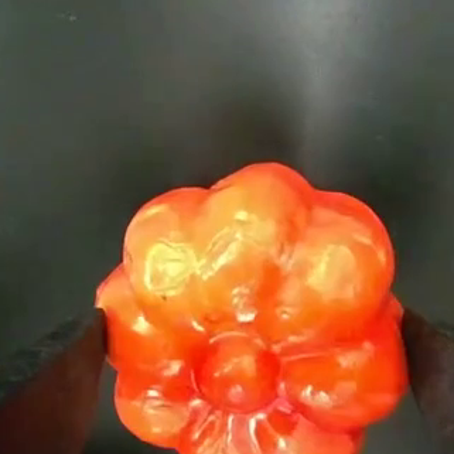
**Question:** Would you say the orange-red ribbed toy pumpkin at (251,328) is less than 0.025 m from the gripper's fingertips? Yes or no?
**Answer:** Yes

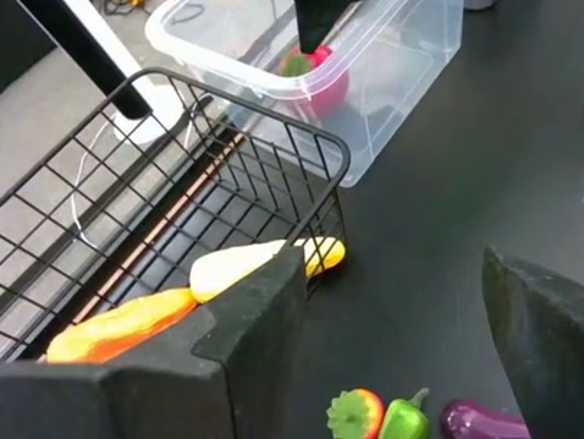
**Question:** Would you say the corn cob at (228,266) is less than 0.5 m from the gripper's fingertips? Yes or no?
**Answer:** Yes

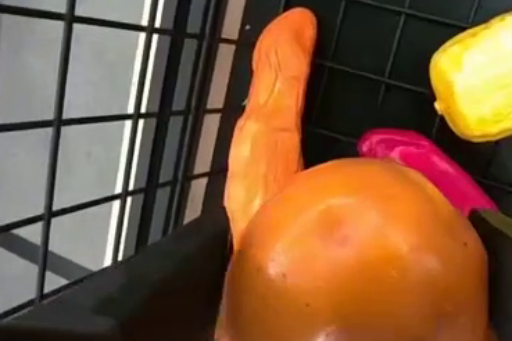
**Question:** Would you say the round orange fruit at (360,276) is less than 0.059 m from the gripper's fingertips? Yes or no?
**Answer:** Yes

